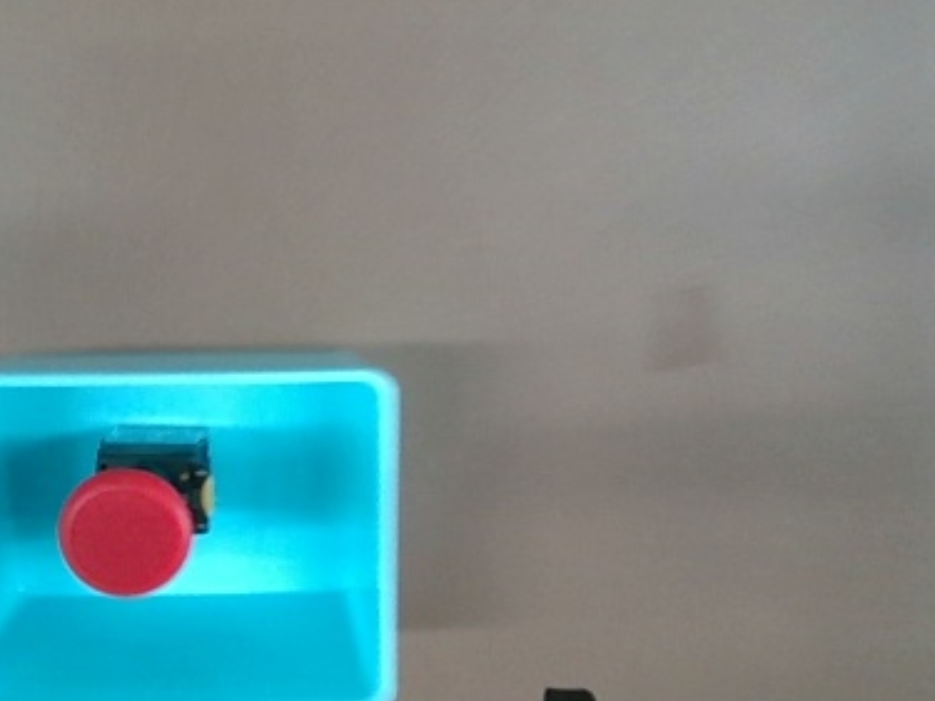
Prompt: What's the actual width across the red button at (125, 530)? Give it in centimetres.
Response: About 3.8 centimetres

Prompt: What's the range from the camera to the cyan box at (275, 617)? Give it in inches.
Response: About 13.8 inches

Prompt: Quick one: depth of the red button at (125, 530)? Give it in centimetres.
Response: About 27.5 centimetres

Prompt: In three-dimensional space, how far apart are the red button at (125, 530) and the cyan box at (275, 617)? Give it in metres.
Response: About 0.096 metres

